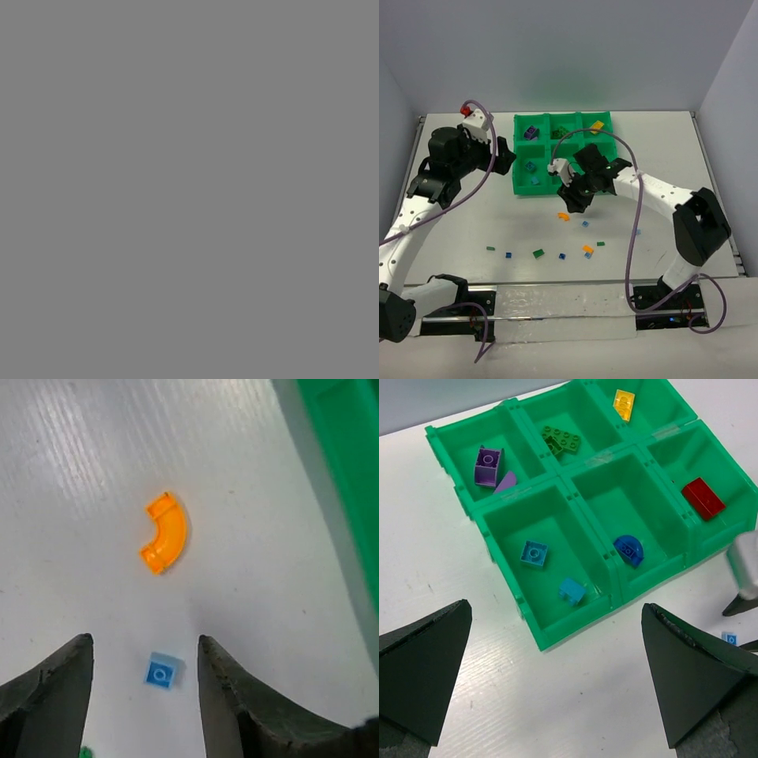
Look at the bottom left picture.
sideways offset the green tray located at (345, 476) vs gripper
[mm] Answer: Right 83 millimetres.
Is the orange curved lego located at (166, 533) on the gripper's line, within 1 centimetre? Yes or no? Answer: No.
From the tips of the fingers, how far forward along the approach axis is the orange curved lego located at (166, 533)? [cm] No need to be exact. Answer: 8 centimetres.
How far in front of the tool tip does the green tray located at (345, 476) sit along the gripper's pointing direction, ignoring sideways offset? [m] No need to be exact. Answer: 0.07 metres.
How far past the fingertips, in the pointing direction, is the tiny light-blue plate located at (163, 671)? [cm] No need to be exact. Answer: 4 centimetres.
